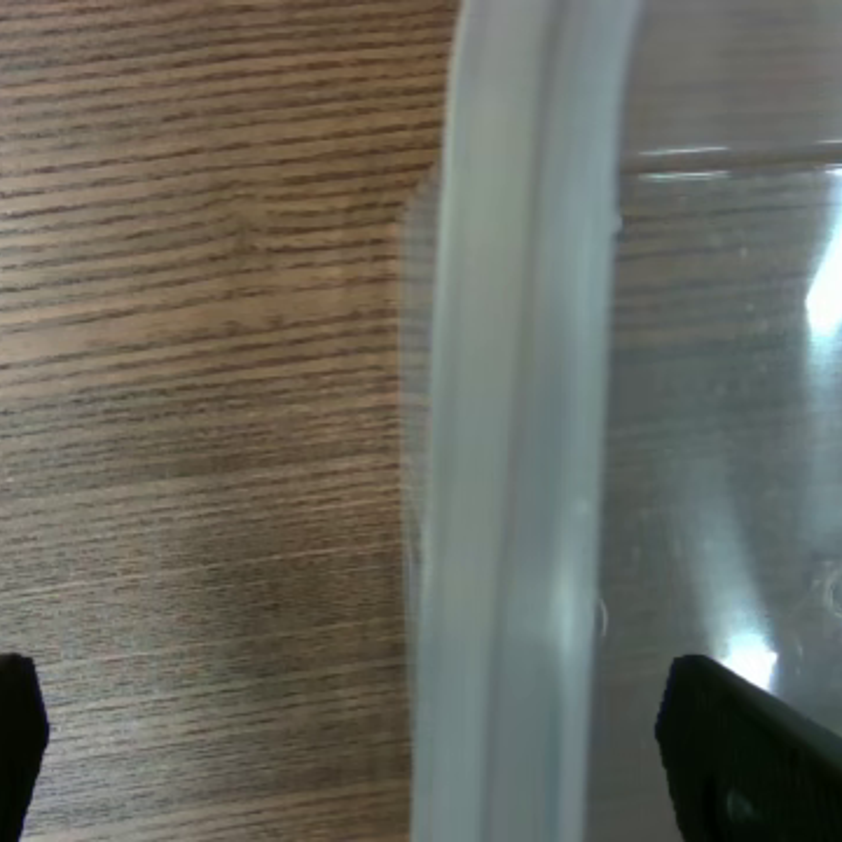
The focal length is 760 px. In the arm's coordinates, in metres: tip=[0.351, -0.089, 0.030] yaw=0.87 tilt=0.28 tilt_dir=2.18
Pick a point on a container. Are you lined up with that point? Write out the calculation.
Container: at (756, 288)
Going straight down, the gripper lands at: (337, 564)
Offset right in the image ≈ 0.074 m
Offset up in the image ≈ 0.050 m
Image right, in the arm's axes = (cos(yaw), sin(yaw)) = (cos(0.87), sin(0.87)) = (0.645, 0.764)
Image up, in the arm's axes = (-sin(yaw), cos(yaw)) = (-0.764, 0.645)
Move = offset right · image right + offset up · image up = 0.074 · (0.645, 0.764) + 0.050 · (-0.764, 0.645) = (0.010, 0.089) m
Target = tip + move = (0.351, -0.089) + (0.010, 0.089) = (0.361, 0.000) m
Distance to move = √(0.010² + 0.089²) = 0.090 m
Lined up (within 0.02 m)? 0.090 ≥ 0.02, so no
